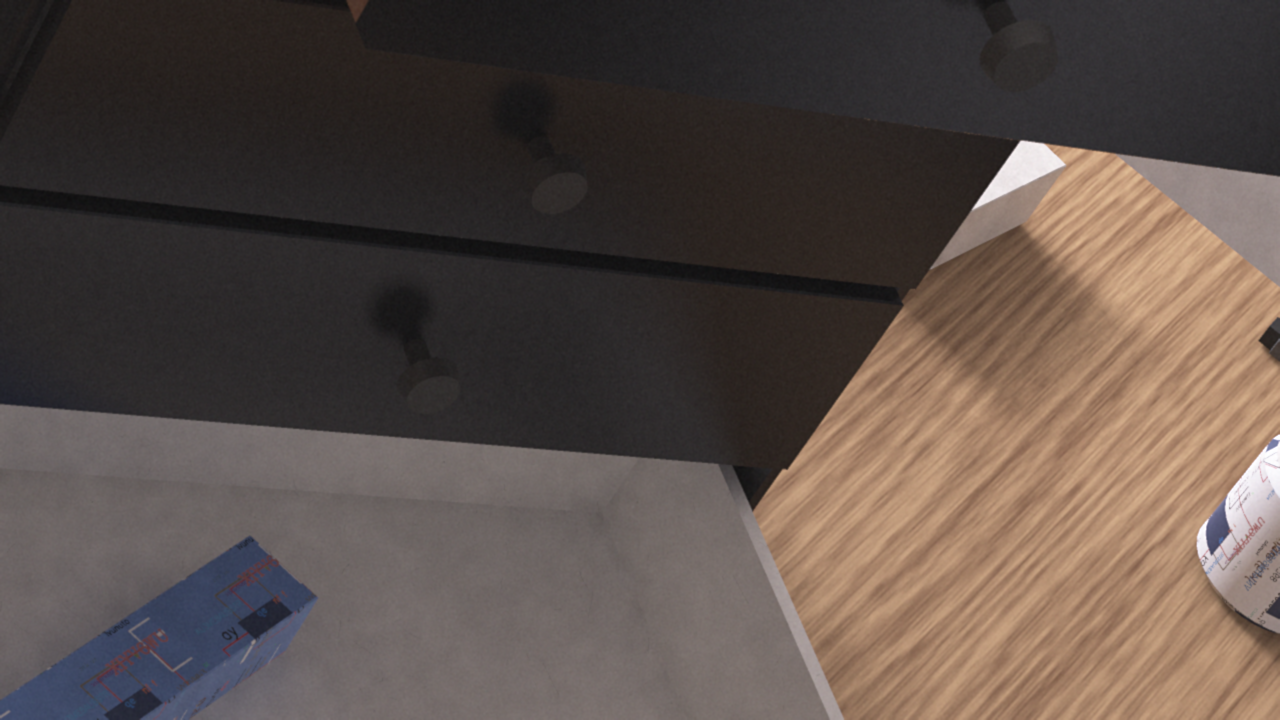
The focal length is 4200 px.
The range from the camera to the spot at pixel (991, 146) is 1.8m.
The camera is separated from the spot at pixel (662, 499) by 2.0m.
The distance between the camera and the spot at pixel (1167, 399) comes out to 2.4m.
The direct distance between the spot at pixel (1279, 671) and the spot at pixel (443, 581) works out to 0.5m.
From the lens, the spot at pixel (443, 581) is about 2.0m away.
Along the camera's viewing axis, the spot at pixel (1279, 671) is 2.3m out.
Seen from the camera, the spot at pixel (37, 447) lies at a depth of 1.9m.
